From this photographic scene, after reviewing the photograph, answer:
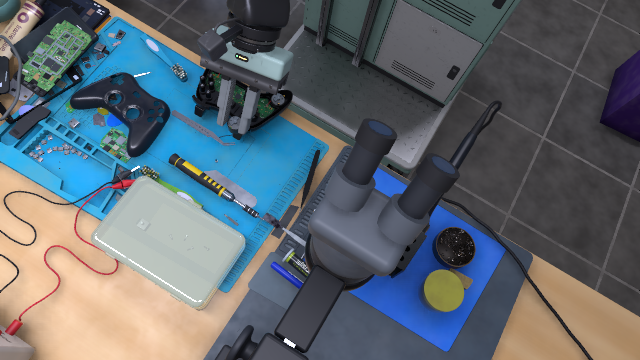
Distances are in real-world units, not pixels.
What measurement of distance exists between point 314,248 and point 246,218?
252 millimetres

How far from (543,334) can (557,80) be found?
4.646 feet

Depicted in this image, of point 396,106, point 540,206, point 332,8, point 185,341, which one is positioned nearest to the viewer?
point 185,341

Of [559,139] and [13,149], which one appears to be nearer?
[13,149]

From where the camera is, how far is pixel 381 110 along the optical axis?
58.68 inches

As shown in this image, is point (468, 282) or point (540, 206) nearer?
point (468, 282)

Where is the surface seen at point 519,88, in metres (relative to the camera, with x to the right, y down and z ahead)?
(0.773, -0.355, 1.778)

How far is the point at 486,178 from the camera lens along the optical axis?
162.1 cm

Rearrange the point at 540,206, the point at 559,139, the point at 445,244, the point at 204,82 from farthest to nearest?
the point at 559,139 > the point at 540,206 > the point at 204,82 > the point at 445,244

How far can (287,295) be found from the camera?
660 mm

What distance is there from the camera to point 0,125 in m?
0.721

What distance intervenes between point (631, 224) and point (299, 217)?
1.453 m

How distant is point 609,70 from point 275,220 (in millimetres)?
1775

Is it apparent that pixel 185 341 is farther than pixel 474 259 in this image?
No

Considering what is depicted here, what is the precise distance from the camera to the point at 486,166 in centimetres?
163.8

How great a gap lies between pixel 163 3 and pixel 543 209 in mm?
1586

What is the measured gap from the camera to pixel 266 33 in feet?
1.863

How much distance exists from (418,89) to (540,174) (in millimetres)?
568

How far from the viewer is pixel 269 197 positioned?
722mm

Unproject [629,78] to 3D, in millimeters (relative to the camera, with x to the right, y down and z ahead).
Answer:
(1148, -376, 1700)

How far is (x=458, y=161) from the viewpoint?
0.632 meters

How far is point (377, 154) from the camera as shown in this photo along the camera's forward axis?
37.9 centimetres

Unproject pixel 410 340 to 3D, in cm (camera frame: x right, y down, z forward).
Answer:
(13.0, 23.0, 65.8)
